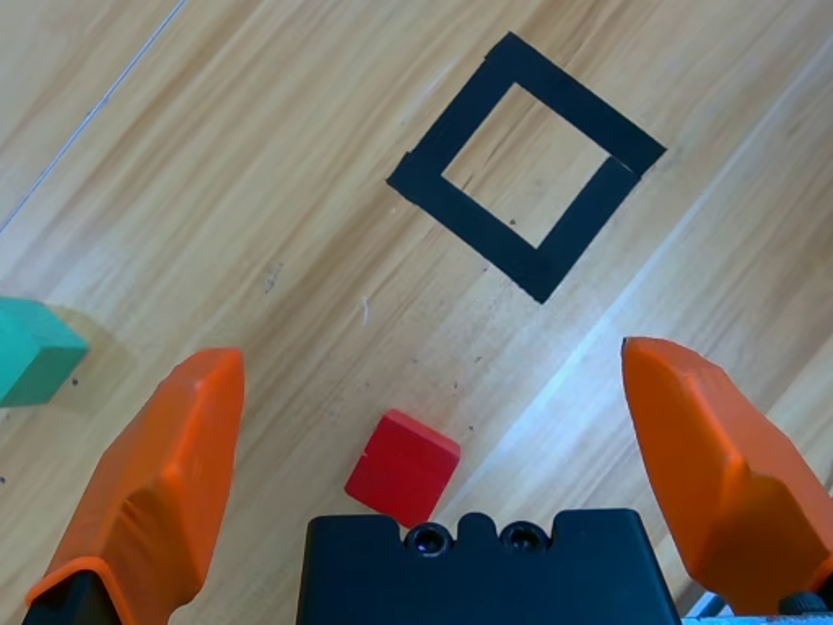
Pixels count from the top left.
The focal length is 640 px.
Which has the narrower real-world width, the black tape at pixel (537, 269) or the green cube at pixel (13, 350)?
A. the green cube B. the black tape
Answer:
A.
To be placed on the black tape at pixel (537, 269), does the smooth matt red cube at pixel (407, 463) have to go down or up in the frame?
A. down B. up
Answer:
B.
Does the green cube at pixel (13, 350) need moving right or left to be centred horizontally in the frame?
A. right B. left
Answer:
A.
Does the green cube at pixel (13, 350) appear to the left or to the right of the black tape at pixel (537, 269) in the frame?
A. left B. right
Answer:
A.
